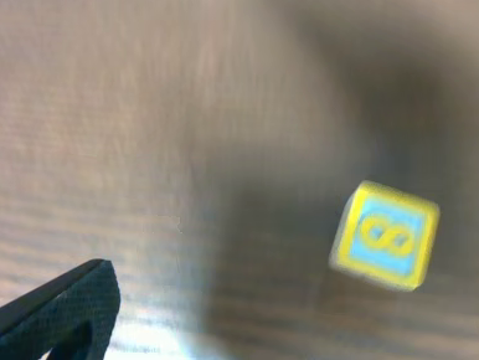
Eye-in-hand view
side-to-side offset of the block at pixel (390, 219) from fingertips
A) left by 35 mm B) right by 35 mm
B) right by 35 mm
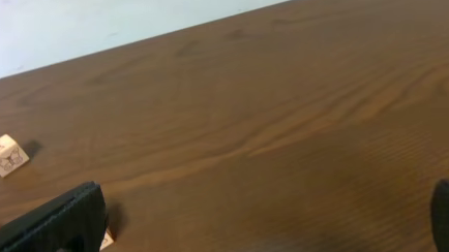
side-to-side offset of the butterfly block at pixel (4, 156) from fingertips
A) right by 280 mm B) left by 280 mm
B) left by 280 mm
